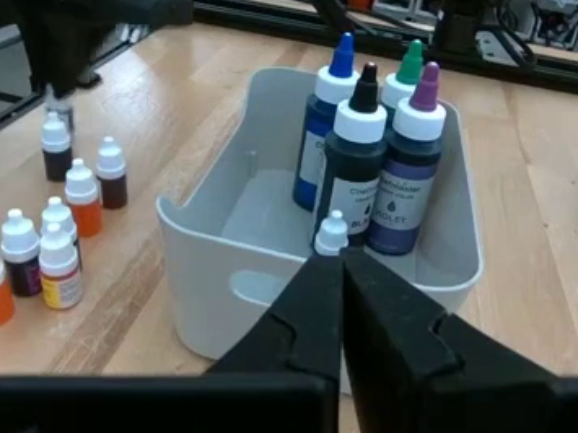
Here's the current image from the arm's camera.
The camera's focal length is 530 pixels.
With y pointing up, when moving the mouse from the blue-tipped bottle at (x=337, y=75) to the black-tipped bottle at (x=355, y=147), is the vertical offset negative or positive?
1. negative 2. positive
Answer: 1
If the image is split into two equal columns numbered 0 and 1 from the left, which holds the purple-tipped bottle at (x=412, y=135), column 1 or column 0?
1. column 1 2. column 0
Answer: 1
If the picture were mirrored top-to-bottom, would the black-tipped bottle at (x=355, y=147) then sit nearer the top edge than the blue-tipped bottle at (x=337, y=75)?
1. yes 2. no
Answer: 1
